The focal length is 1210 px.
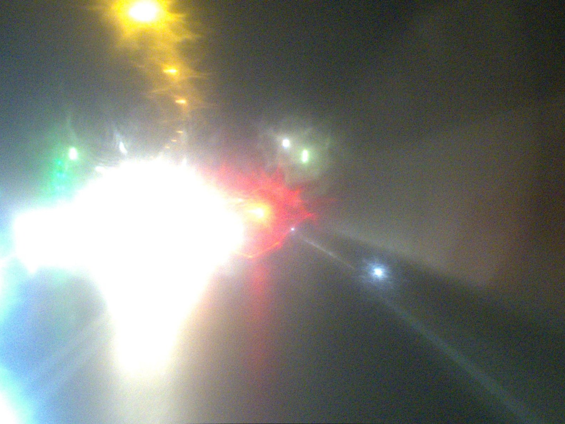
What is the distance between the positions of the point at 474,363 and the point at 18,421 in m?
4.82

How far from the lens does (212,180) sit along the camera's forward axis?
95.0 ft

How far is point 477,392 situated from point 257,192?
1915cm

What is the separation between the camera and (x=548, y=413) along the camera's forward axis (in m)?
8.27

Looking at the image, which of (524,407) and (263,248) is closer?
(524,407)

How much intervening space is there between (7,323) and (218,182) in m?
16.3

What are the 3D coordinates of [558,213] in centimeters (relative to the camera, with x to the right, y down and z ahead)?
(318, 2, 1396)

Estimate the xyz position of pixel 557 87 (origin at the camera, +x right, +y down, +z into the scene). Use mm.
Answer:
(3253, -1460, 14302)

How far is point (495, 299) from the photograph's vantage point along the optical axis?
54.3 ft

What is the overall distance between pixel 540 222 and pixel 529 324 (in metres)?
1.95

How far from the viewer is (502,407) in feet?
29.9

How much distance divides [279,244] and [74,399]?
64.2 feet

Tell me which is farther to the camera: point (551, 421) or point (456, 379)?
point (456, 379)

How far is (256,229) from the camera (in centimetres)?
2894

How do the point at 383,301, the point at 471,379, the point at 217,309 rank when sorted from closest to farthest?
1. the point at 471,379
2. the point at 383,301
3. the point at 217,309

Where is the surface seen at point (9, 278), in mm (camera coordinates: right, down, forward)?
(-2915, 701, 12920)

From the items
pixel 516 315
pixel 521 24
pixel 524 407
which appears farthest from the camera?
pixel 521 24

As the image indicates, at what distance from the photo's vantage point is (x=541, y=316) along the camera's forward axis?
1417 cm

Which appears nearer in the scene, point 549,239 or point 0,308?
point 0,308

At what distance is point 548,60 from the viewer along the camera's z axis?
14.7 m

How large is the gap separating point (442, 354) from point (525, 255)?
4.09m

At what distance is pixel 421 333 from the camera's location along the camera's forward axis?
13.7 meters

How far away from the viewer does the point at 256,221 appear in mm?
28911
